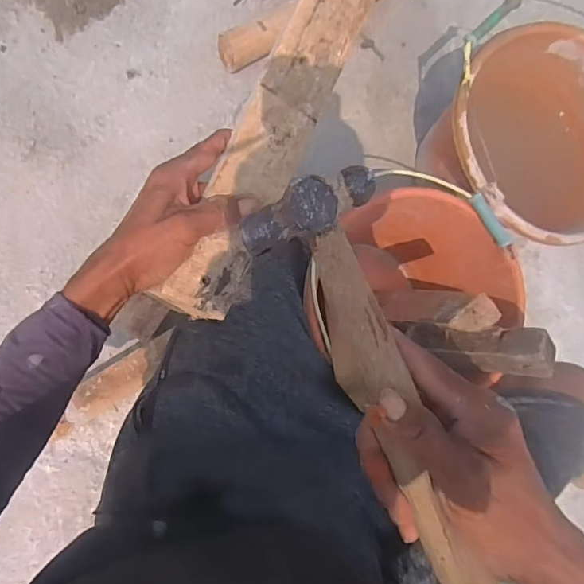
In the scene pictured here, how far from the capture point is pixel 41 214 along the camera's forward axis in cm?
68.6

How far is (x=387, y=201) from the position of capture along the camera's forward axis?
65.3 cm

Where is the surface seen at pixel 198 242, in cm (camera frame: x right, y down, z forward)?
(-7.3, -3.7, 35.8)

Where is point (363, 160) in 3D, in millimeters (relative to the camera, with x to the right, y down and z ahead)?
(118, -231, 884)

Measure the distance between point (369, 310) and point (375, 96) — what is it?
685 millimetres

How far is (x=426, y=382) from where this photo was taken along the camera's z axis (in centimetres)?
27.6

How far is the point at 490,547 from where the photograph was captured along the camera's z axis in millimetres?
244

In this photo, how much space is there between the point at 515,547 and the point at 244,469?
21.5 centimetres

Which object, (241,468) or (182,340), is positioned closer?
(241,468)

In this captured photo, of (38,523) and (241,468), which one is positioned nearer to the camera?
(241,468)

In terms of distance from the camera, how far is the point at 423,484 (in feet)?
0.887

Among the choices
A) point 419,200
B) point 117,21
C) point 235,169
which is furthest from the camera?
point 117,21

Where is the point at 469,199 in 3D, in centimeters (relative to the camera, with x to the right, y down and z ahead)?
(20.9, -11.0, 62.2)

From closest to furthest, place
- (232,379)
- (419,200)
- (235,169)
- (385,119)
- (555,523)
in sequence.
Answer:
1. (555,523)
2. (235,169)
3. (232,379)
4. (419,200)
5. (385,119)

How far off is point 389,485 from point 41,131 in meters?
0.696

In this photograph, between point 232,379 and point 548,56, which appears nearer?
point 232,379

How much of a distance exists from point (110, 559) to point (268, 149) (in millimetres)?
321

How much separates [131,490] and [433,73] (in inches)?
32.74

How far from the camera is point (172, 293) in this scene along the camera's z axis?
356mm

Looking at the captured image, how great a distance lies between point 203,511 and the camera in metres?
0.343

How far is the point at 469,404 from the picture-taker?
26.2 centimetres

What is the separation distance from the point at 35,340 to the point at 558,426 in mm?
579

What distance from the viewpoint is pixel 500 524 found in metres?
0.241
